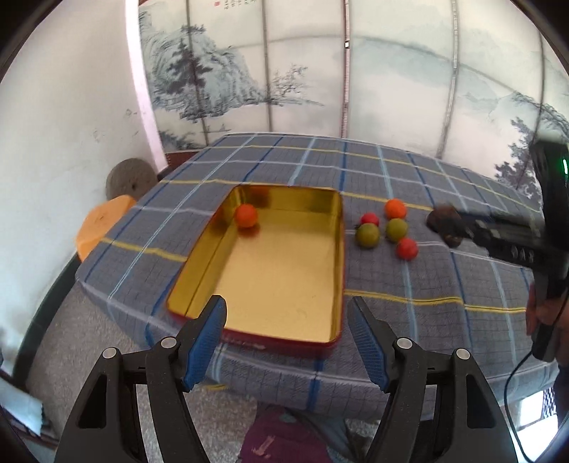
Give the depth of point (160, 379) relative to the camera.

5.1 cm

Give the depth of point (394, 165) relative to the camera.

50.6 cm

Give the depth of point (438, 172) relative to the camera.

49.6 cm

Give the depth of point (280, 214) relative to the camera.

36.3 cm

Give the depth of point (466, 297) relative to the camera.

22.7 cm

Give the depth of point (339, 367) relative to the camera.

19.1 cm

